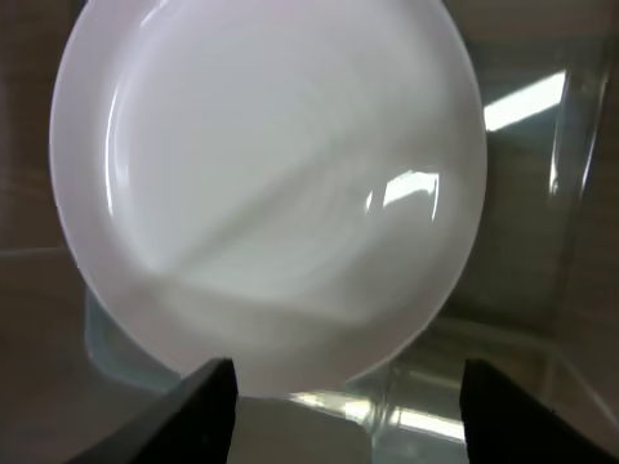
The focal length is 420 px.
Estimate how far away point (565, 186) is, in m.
0.167
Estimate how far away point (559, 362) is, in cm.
17.7
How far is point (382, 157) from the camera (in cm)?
18.2
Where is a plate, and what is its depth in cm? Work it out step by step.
Position in the image: (268, 181)
Opposite edges: (56, 198), (482, 198)
Size in pixels = 482 - 56 = 426 px
Real size ~ 19.7 cm
Distance = focal length * real size / size in pixels = 420 * 19.7 / 426 = 19.4 cm
